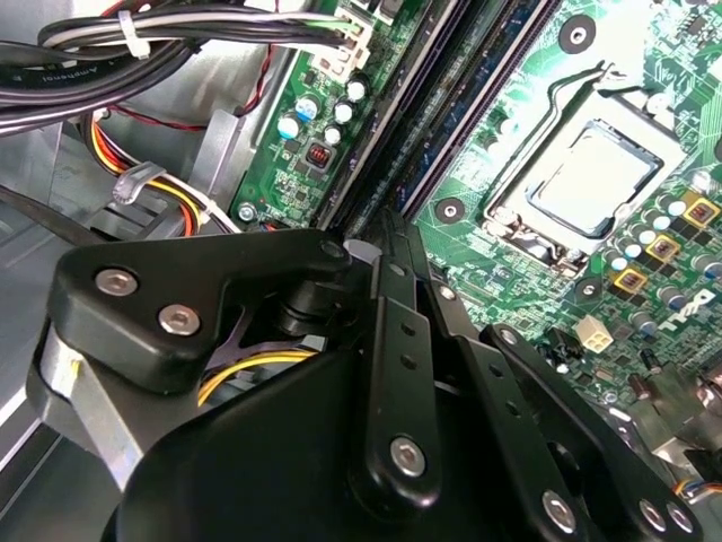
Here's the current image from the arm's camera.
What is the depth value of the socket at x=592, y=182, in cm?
about 16.9 centimeters

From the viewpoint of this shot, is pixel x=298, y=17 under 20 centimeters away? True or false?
true

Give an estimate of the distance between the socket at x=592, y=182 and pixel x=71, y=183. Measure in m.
about 0.193 meters

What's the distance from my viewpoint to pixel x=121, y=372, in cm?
about 7.3 centimeters

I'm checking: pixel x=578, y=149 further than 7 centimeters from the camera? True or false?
true

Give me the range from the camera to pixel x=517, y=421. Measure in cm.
about 8.3 centimeters

